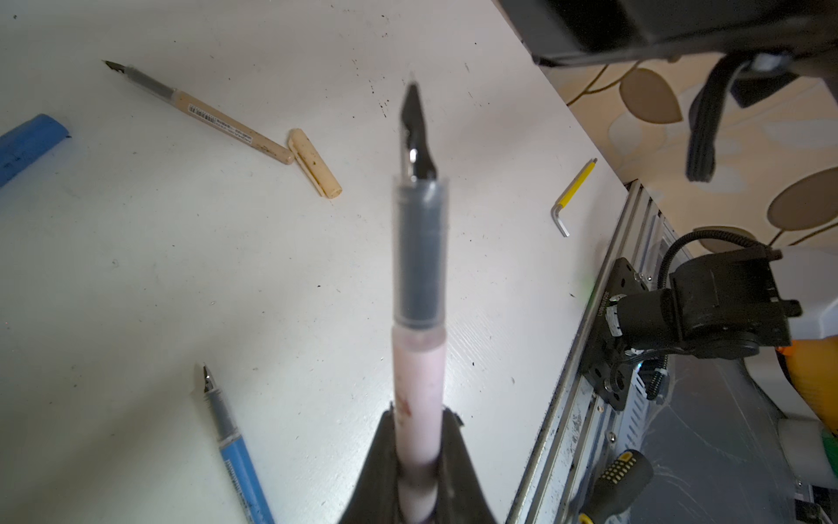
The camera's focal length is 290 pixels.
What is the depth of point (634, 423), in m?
0.342
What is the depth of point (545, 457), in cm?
27.2
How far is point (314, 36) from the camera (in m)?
0.285
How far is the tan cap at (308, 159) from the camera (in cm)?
22.5
